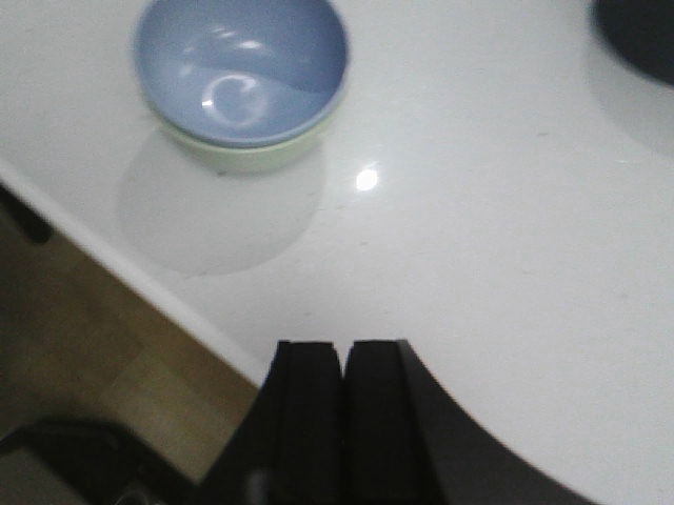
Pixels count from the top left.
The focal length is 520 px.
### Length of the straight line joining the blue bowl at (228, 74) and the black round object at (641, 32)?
Close to 33.1 centimetres.

